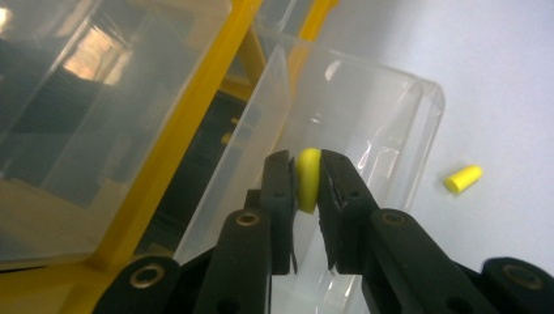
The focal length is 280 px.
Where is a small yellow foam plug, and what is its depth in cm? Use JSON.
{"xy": [464, 178], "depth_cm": 19.4}
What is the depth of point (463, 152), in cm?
20.8
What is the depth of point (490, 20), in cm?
23.4
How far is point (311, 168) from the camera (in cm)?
9.3
